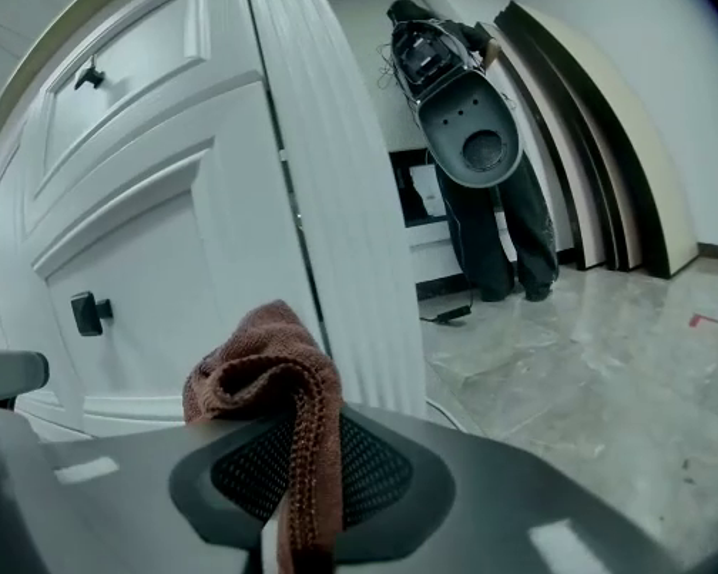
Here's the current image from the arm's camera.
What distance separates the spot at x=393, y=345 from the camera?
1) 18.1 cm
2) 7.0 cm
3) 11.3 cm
3
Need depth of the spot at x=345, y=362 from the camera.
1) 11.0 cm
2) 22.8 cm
1
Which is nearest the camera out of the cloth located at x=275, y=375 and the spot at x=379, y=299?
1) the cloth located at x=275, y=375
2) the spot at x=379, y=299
1
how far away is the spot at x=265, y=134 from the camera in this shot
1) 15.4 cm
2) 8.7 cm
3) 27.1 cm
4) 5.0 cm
2
